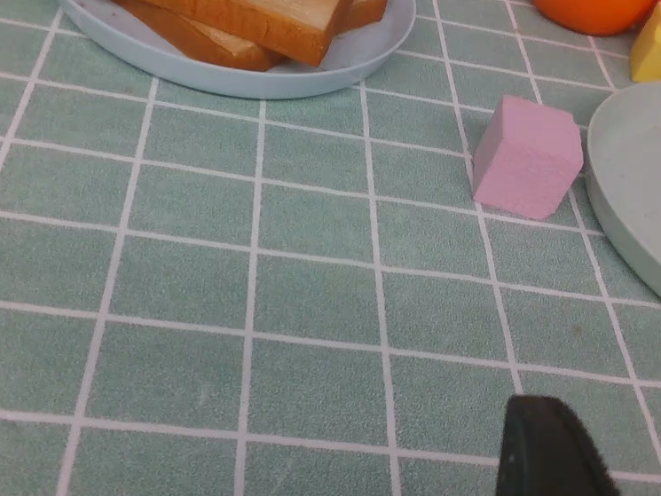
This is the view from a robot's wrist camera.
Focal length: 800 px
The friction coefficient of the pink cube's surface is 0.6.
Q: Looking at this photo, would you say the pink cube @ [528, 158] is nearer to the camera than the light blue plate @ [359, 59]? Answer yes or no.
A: yes
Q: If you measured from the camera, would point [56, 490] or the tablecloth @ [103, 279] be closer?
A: point [56, 490]
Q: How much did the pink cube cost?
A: The photo can't show what the pink cube cost.
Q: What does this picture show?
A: A green tablecloth with white grid lines holds a plate of bread slices, a pink cube, part of another pale plate, and orange and yellow objects at the top right, with a dark gripper part at the bottom.
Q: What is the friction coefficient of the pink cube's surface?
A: 0.6
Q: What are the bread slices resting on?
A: The bread slices are on a pale blue-grey plate.
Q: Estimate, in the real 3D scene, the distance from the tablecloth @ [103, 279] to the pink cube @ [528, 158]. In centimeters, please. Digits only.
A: 17.2
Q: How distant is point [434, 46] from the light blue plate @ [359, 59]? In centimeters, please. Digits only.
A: 5.8
